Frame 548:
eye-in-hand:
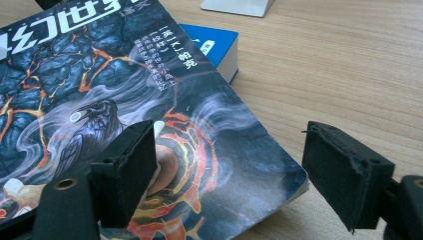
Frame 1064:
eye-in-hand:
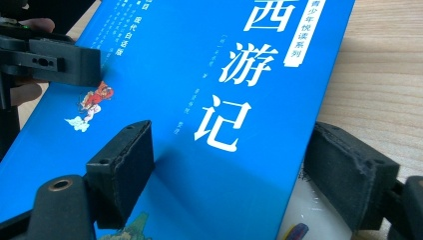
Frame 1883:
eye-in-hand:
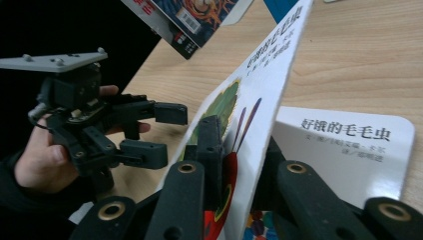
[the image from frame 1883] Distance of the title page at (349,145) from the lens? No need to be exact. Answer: 14 cm
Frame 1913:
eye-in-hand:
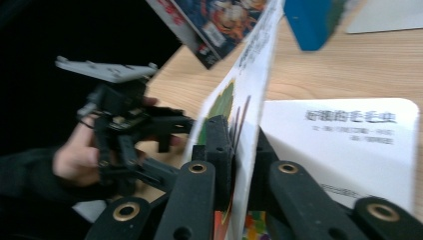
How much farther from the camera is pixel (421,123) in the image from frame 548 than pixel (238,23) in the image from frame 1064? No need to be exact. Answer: 3 cm
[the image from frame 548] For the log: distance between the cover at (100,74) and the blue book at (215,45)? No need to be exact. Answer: 8 cm
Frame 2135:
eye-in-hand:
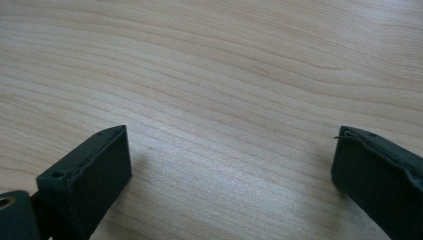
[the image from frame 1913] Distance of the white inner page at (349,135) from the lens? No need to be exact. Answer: 17 cm
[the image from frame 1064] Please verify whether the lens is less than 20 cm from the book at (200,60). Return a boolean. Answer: True
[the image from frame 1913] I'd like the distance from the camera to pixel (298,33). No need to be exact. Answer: 25 cm
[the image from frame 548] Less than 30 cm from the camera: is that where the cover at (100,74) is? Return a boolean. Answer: True
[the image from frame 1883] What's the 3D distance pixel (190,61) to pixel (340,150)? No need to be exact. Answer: 29 cm
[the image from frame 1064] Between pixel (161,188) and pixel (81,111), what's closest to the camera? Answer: Pixel (161,188)
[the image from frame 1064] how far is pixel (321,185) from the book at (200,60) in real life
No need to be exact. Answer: 8 cm
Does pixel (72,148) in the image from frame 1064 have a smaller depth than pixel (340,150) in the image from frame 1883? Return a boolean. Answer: True
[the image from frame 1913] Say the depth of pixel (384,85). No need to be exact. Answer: 18 cm
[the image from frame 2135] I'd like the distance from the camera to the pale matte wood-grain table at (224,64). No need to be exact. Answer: 12 cm
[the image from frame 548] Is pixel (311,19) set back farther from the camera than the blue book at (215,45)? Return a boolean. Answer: True
